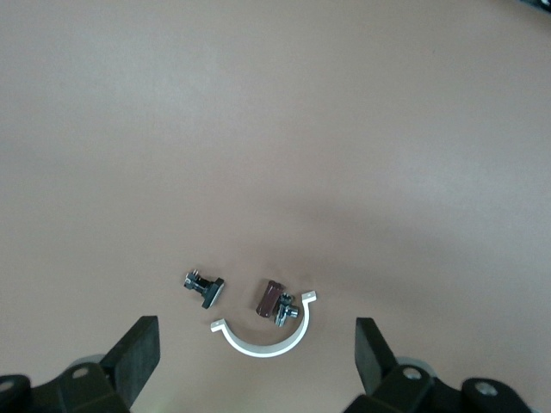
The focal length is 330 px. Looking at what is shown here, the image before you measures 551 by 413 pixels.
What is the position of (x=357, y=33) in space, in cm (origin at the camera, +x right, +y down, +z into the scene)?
(12.9, -28.8, 53.8)

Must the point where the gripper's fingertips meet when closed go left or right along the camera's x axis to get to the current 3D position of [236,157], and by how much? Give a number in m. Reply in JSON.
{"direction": "left", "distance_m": 0.061}

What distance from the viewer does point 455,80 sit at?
55.8cm

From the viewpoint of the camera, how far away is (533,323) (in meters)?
0.648

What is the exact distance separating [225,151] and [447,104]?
1.269 ft

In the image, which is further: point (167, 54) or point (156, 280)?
point (156, 280)

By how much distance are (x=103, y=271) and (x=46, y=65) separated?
353 mm

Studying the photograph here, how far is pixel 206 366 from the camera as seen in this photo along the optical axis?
2.092ft

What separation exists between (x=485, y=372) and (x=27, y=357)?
887mm

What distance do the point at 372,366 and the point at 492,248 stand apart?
0.613 metres

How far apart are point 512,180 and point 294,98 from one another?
416mm

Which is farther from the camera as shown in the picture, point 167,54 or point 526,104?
point 526,104

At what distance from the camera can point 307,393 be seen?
0.657m

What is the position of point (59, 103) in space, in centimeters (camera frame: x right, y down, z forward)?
(-35.8, -17.5, 54.2)

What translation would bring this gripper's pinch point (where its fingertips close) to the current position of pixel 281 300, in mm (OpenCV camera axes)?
(17, 101, 437)

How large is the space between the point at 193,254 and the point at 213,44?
355 mm

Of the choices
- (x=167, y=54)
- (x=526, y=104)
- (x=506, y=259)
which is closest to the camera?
(x=167, y=54)

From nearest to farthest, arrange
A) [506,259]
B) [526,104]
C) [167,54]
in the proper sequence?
[167,54], [526,104], [506,259]

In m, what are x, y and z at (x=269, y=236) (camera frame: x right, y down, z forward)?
(-0.016, 0.046, 0.596)

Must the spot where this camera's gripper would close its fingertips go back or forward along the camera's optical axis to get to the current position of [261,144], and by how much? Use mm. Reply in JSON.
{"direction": "forward", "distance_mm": 402}

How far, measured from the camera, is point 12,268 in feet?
1.933

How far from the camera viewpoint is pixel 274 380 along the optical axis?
64.9cm

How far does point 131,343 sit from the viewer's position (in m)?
0.124

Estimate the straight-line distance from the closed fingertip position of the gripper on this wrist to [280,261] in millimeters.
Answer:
442

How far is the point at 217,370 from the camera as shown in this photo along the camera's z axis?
0.641 meters

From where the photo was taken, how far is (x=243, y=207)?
585 mm
